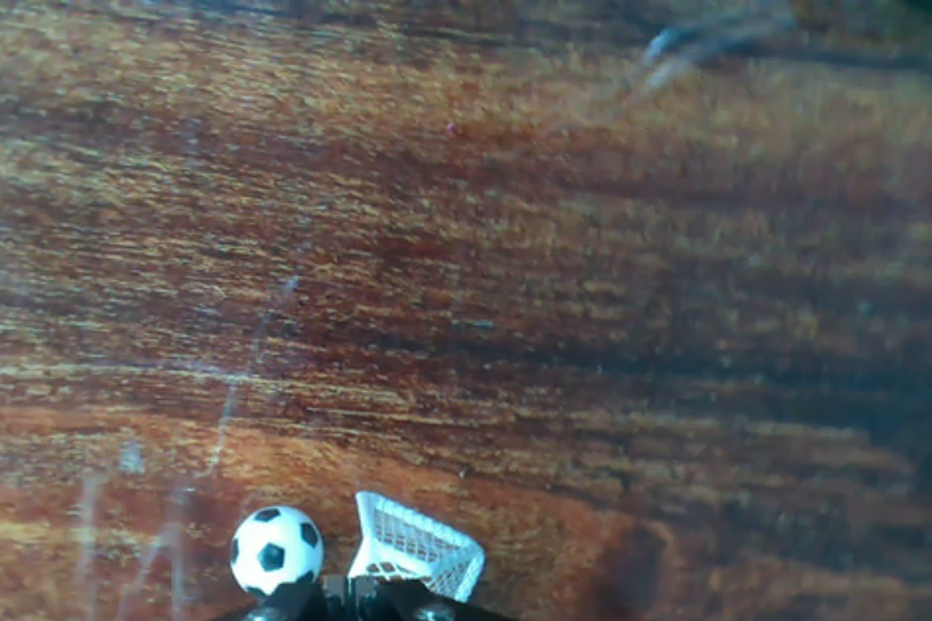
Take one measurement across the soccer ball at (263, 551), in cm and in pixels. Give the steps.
True size ≈ 3.5 cm
Edges: (231, 562), (319, 534)
Size in pixels = √((319 - 231)² + (562 - 534)²) = 92 px
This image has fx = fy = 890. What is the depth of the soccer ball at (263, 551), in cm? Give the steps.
Distance from the camera = focal length × true size / size in pixels = 890 × 3.5 / 92 = 33.9 cm
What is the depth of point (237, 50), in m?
0.345
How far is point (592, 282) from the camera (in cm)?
36.4
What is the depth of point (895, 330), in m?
0.375
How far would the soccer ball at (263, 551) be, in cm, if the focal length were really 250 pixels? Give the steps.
Distance from the camera = focal length × true size / size in pixels = 250 × 3.5 / 92 = 9.5 cm
